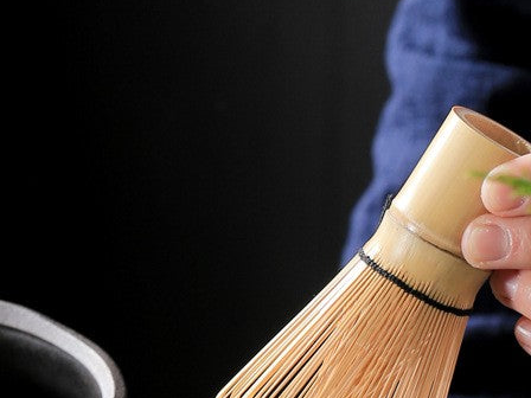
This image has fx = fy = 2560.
Width across the whisk bamboo handle at <453, 175>, please. Answer in cm. Tell me briefly. -> The whisk bamboo handle at <453, 175>: about 1.9 cm.
What depth would a depth sensor at the camera report for the whisk bamboo handle at <453, 175> (cm)? Tell me briefly. -> 64.7 cm, roughly.
What's the as-the-crow-flies distance from the whisk bamboo handle at <453, 175> to the bamboo matcha whisk at <376, 345> (cm)? Answer in a sentence. -> It's about 5.0 cm.
How far into the scene is the bamboo matcha whisk, counting from the camera (cm)? Tell me briefly. -> Somewhere near 66.8 cm.
